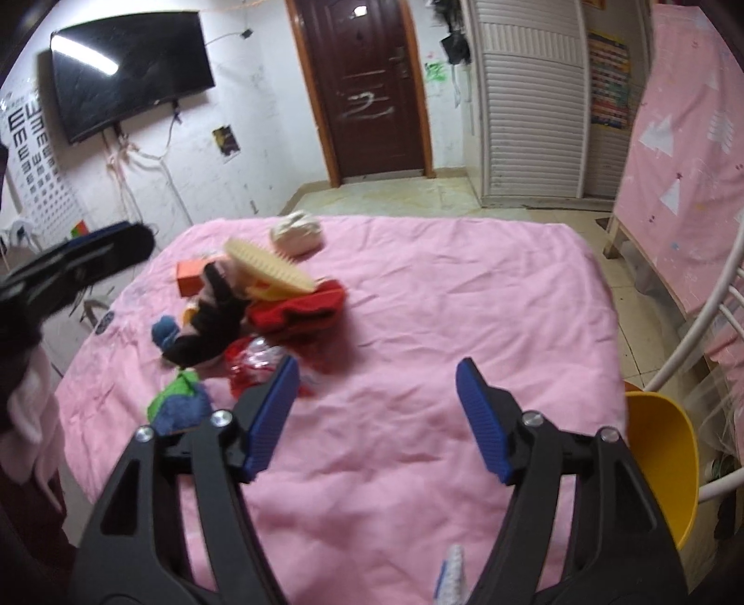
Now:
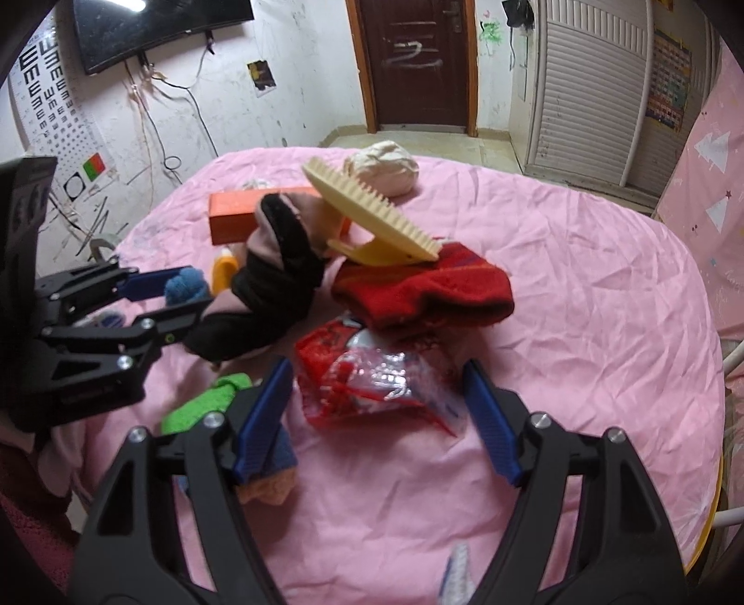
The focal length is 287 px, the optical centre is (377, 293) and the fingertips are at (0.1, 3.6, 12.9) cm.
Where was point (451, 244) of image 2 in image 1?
[328, 281]
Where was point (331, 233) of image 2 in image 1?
[248, 283]
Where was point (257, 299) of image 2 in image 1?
[204, 327]
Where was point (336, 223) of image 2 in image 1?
[251, 277]
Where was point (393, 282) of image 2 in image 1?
[272, 307]
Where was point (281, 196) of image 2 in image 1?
[215, 263]
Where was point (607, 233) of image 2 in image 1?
[477, 247]
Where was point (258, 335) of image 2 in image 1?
[207, 349]
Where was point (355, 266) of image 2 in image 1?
[261, 302]
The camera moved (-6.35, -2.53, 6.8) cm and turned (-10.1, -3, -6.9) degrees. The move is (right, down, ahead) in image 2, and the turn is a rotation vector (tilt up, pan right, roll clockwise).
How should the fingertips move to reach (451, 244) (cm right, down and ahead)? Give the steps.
Match in image 1: (328, 281)
Lens distortion: small
Without the rotation = (328, 281) rotated by (10.1, 3, 6.9) degrees = (347, 225)
Disparity in x = 347 - 451 = -104 px
Pixels from centre = 347 - 377 = -30 px
Depth = (focal length * move right - pixels from centre * move ahead) / disparity = (287 * (-6.35) - (-30) * 6.8) / (-104) = (-1822.45 - (-204)) / (-104) = -1618.45 / (-104) = 15.6 cm
Right of the camera ≈ 4.2 cm
Down from the camera ≈ -2.7 cm
Offset = (right, down, depth) - fingertips = (4.2, -2.7, 15.6) - (0.1, 3.6, 12.9) = (4.1, -6.3, 2.7) cm
Would closing now pinch that exact spot? no
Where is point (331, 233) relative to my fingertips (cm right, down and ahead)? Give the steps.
Match in image 1: (248, 283)
Lens distortion: too large to triangulate
Depth ≈ 13.8 cm
Right of the camera = (x - centre x) * depth / focal length = (331 - 377) * 13.8 / 287 = -2.2 cm
Down from the camera = (y - centre y) * depth / focal length = (233 - 293) * 13.8 / 287 = -2.9 cm
Offset = (right, down, depth) - fingertips = (-2.2, -2.9, 13.8) - (0.1, 3.6, 12.9) = (-2.3, -6.5, 0.9) cm
Would closing now pinch that exact spot? no
